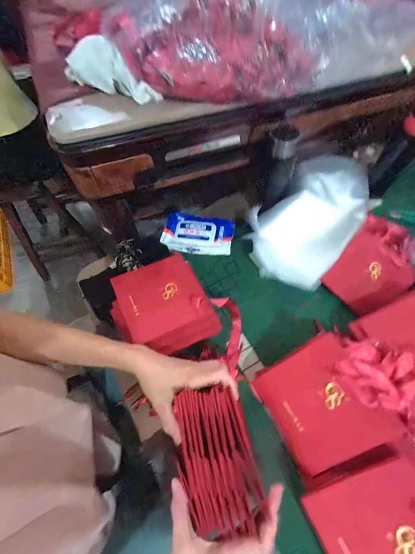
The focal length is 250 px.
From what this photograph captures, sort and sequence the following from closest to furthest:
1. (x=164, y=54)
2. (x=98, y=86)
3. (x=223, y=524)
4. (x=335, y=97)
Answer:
(x=223, y=524) → (x=164, y=54) → (x=98, y=86) → (x=335, y=97)

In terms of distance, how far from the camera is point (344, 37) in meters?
0.401

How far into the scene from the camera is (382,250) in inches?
19.92

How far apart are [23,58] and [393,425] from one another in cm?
114.0

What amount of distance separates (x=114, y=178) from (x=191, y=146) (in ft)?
0.485

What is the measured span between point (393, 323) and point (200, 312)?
1.070ft

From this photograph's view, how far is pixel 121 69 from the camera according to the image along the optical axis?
0.367m

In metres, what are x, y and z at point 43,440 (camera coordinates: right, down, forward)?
(-0.181, 0.180, 0.275)

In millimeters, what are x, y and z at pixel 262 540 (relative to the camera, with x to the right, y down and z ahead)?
(60, 287, 272)

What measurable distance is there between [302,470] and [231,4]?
0.648m

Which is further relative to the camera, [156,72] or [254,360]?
[254,360]

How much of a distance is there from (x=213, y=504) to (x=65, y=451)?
0.183 meters

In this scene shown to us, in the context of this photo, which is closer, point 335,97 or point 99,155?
point 99,155

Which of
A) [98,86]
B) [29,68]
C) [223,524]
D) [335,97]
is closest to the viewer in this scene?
[223,524]

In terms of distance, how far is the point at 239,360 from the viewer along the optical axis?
1.524ft

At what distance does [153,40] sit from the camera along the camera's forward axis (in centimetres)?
35.3

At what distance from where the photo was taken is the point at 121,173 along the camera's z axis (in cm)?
43.2

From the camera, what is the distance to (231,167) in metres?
0.524

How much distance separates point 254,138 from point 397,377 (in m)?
0.460

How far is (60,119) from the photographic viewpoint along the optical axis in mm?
380

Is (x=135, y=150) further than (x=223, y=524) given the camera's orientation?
Yes

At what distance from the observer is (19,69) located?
72.5 centimetres

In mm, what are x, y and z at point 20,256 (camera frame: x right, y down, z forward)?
(-799, -89, 1069)
